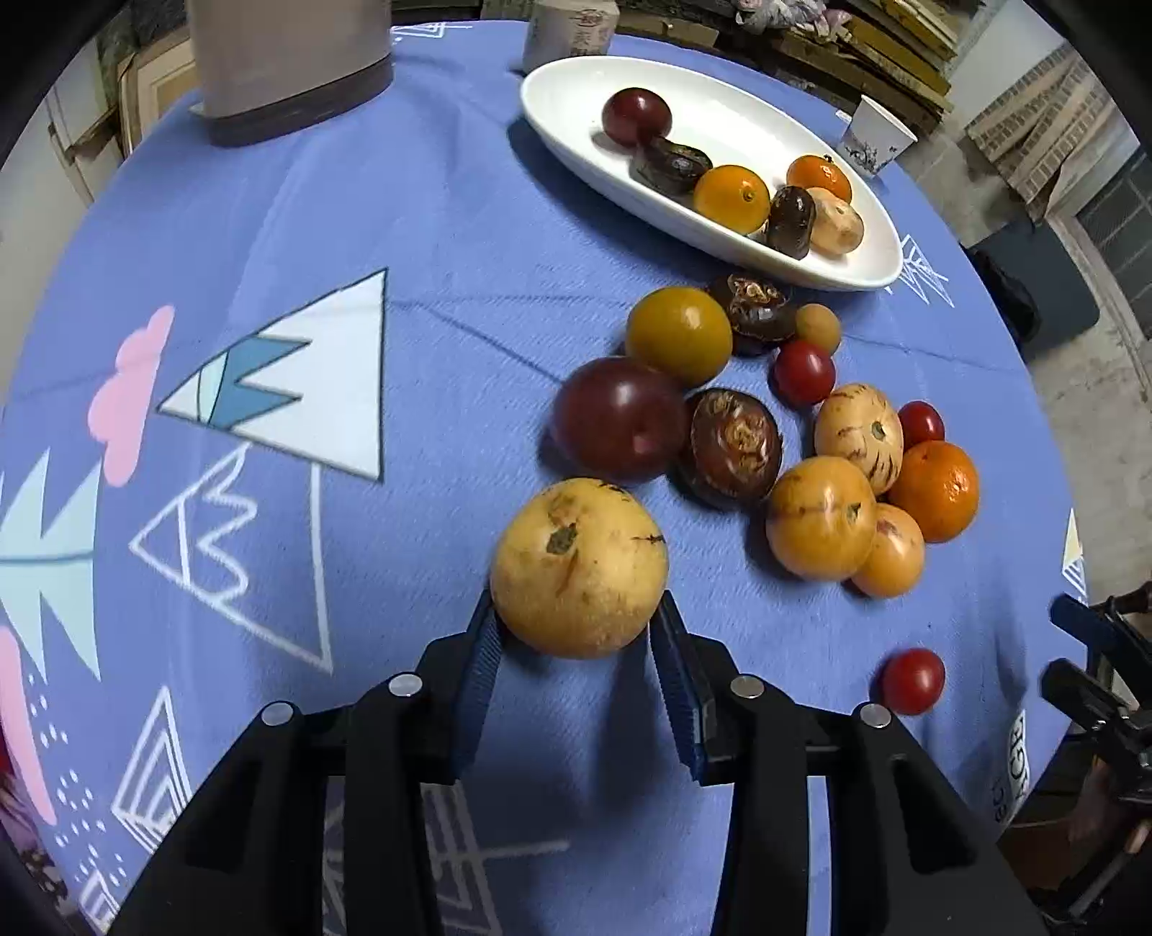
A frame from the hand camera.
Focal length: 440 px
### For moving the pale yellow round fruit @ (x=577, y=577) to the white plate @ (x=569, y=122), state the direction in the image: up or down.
up

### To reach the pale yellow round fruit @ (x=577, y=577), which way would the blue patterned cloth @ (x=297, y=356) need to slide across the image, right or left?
right

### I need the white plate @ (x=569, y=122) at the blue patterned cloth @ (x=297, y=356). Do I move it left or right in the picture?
left

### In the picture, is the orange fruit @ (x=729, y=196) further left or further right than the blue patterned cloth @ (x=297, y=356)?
right

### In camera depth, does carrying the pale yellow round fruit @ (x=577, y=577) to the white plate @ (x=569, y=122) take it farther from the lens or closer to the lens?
farther

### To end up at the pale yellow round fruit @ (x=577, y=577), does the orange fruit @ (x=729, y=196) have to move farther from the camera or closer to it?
closer

